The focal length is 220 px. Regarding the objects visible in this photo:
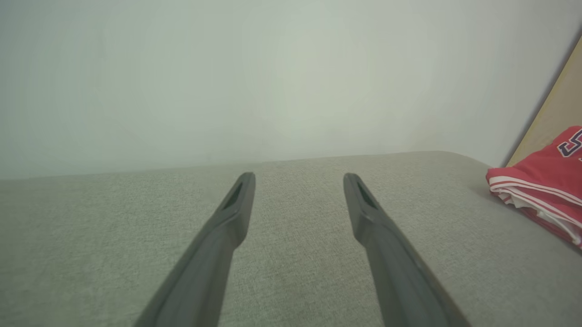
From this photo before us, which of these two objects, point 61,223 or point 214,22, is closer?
point 61,223

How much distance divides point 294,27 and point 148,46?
0.266m

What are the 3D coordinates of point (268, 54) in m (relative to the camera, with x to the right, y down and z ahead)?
(-0.049, -0.233, 0.428)

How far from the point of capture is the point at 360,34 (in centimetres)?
48.6

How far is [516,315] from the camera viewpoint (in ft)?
0.519

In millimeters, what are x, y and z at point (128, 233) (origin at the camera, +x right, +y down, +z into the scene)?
(-131, 48, 171)

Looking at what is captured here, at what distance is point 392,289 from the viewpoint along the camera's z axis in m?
0.062

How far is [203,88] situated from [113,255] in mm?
341

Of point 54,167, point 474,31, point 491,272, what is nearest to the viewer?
point 491,272

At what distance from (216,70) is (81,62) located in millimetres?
205

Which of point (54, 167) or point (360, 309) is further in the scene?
point (54, 167)

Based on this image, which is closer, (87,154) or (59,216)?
(59,216)

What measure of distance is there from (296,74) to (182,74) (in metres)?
0.224

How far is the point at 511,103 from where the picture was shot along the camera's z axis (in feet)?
2.815

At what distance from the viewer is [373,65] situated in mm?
534

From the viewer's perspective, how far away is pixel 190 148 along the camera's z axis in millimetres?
447

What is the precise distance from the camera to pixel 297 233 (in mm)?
199

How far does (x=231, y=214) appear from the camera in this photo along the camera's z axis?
81 millimetres

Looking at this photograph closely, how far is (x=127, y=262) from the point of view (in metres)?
0.148

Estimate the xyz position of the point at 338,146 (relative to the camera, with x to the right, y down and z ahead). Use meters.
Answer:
(0.123, -0.073, 0.602)

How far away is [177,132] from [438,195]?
461mm

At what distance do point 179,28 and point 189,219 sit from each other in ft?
1.111

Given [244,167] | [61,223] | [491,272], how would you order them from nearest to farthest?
1. [61,223]
2. [491,272]
3. [244,167]
